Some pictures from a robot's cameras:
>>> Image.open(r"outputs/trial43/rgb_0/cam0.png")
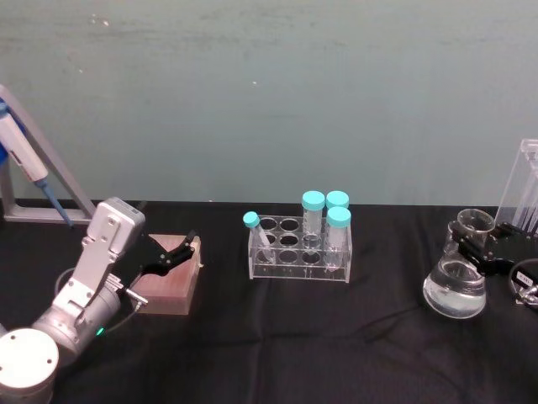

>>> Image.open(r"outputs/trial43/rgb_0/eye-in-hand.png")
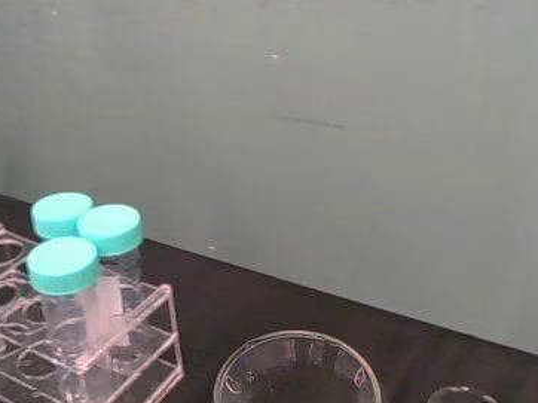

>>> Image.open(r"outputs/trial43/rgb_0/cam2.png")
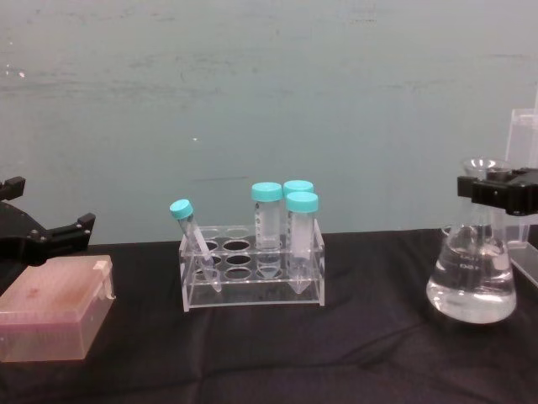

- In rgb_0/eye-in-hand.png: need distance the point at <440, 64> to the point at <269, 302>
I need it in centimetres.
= 39.9
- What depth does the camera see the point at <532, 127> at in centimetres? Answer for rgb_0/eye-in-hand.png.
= 67.8
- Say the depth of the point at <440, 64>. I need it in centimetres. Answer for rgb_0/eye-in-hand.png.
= 69.3
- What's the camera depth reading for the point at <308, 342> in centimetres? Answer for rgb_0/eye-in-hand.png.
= 15.7
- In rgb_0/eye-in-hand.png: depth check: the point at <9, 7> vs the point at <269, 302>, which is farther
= point at <9, 7>
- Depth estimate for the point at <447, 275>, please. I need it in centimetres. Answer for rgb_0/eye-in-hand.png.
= 83.9
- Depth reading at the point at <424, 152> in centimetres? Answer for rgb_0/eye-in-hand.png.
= 75.9
